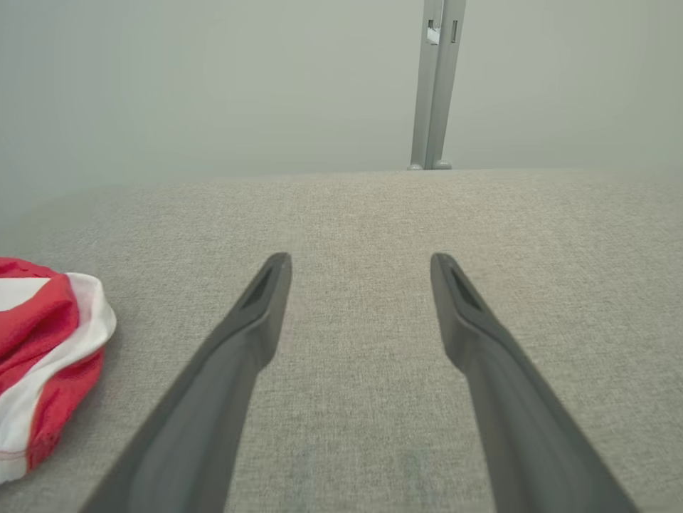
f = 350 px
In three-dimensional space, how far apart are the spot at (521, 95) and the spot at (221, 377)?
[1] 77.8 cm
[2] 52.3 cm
1
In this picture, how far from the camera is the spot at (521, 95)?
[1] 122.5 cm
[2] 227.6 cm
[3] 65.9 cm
3
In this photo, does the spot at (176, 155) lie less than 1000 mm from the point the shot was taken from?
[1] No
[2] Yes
2
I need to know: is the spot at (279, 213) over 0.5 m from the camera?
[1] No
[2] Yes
1
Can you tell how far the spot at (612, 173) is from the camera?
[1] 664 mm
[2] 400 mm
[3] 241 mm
2
